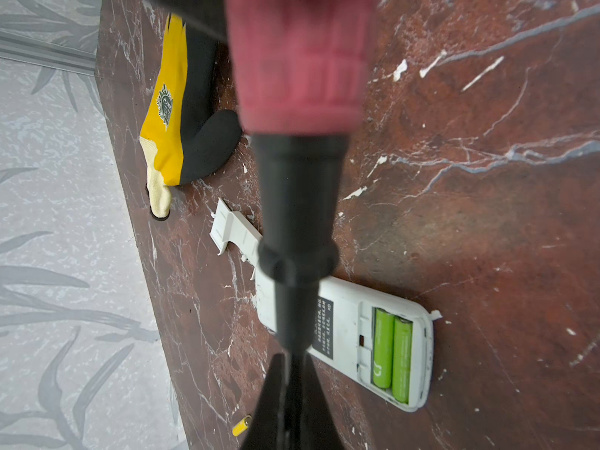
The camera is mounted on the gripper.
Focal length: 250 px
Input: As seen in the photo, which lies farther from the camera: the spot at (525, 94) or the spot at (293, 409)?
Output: The spot at (525, 94) is further away.
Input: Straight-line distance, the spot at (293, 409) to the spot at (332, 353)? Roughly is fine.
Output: Around 4 inches.
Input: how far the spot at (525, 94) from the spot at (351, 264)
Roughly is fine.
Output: Just about 4 inches.
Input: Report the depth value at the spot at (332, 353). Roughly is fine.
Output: 6 inches.
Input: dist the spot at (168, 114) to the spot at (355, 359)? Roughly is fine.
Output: Estimated: 11 inches.
